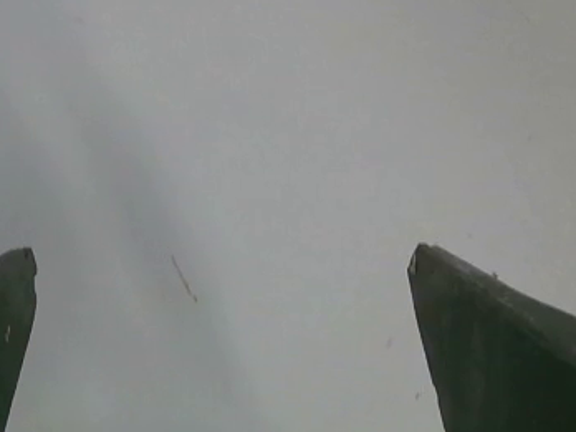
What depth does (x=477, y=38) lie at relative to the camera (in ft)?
1.001

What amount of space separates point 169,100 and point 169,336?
0.118 meters

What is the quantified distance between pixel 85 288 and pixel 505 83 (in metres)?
0.227

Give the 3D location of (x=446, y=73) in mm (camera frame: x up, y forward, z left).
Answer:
(67, 307, -74)

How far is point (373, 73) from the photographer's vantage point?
310mm

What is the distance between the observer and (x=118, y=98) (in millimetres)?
321

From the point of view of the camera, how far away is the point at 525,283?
1.010 ft

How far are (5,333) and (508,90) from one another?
0.825 ft

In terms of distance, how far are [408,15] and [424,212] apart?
9.4 cm

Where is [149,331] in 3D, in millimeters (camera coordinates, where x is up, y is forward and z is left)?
(-58, 324, 70)

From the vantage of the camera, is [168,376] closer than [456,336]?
No

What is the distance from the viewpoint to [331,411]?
1.041 feet

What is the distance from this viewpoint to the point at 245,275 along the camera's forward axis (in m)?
0.319

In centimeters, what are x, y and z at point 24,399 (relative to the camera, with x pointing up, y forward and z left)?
(-9.6, 33.1, 13.8)

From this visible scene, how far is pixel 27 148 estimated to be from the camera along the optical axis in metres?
0.326

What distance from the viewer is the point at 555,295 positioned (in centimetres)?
30.7

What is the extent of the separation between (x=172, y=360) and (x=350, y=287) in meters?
0.095

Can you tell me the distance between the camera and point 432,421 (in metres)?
0.314

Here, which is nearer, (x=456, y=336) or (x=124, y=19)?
(x=456, y=336)

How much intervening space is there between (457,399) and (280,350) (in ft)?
0.649

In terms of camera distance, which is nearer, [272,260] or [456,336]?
[456,336]
